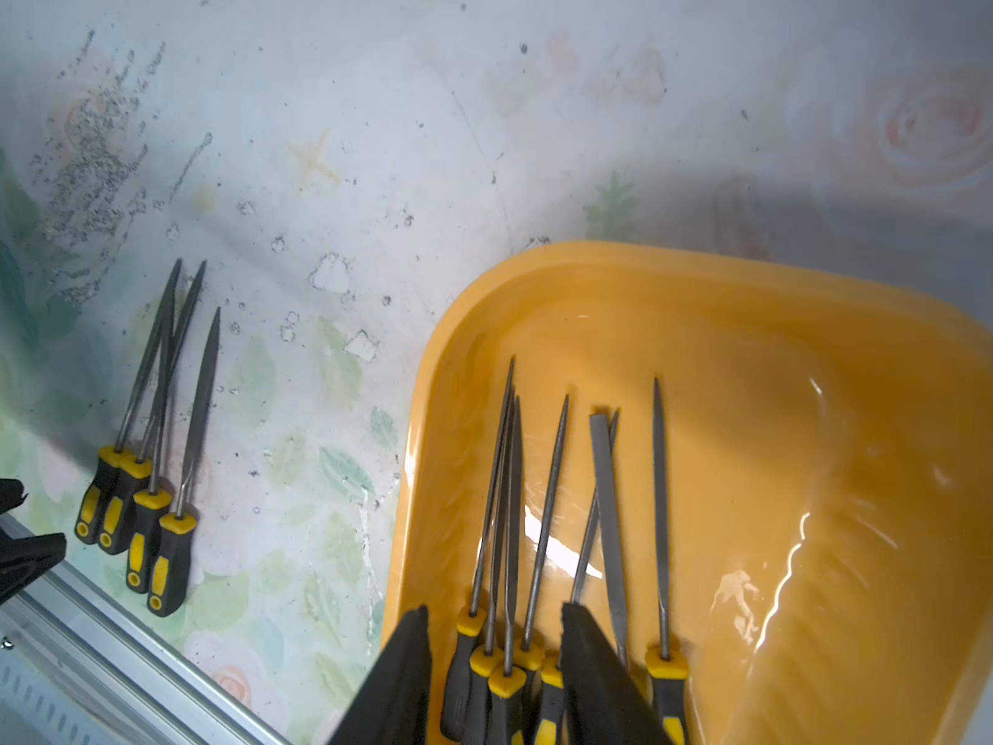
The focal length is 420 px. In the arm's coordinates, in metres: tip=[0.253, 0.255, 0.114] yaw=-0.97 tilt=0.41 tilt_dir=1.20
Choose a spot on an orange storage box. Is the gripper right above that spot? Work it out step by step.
Orange storage box: pixel (787, 451)
Spot straight below the gripper: (538, 474)
Error right in the image ≈ 0.099 m
Error up in the image ≈ 0.017 m
Image right, in the arm's axes = (cos(yaw), sin(yaw)) = (cos(-0.97), sin(-0.97)) = (0.565, -0.825)
Image up, in the arm's axes = (-sin(yaw), cos(yaw)) = (0.825, 0.565)
Move = error right × image right + error up × image up = 0.099 × (0.565, -0.825) + 0.017 × (0.825, 0.565) = (0.070, -0.072) m
Goal = tip + move = (0.253, 0.255) + (0.070, -0.072) = (0.323, 0.183) m
Length of the move = √(0.070² + (-0.072)²) = 0.100 m
Lined up (within 0.02 m)? 0.100 ≥ 0.02, so no
